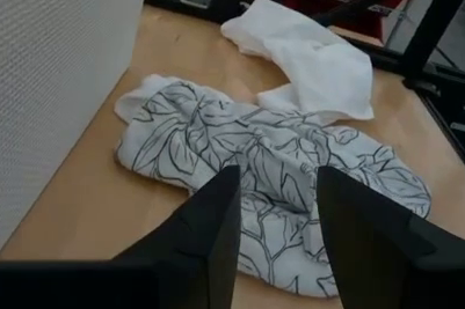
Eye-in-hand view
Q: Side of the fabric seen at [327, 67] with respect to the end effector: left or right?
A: My answer: right.
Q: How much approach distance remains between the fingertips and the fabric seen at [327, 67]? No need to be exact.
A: The fabric seen at [327, 67]: 40 cm.
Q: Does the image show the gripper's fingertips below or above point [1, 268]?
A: The gripper's fingertips appear above point [1, 268] in the image.
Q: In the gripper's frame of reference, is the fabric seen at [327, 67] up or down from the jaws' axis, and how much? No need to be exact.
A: It's 5 cm down.
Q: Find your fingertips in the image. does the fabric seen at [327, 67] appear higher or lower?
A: The fabric seen at [327, 67] is higher in the image.
